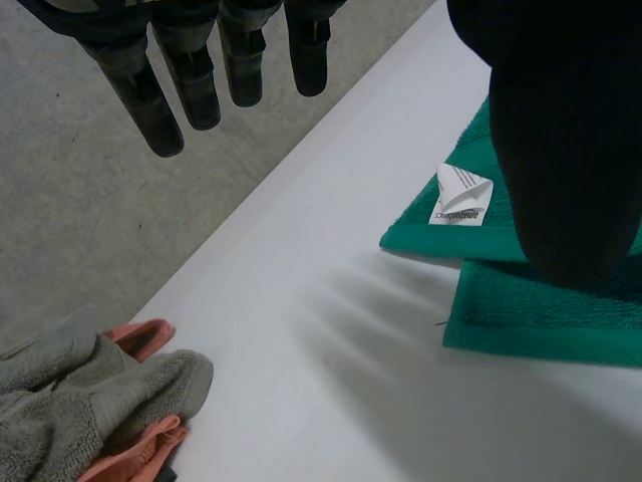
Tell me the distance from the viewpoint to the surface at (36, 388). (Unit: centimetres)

36.8

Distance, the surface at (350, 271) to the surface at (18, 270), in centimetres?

58.1

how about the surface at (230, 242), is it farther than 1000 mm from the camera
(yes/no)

No

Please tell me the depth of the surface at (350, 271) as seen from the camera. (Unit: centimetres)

31.4

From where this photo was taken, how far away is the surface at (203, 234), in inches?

28.4

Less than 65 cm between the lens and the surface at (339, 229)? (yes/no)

Yes

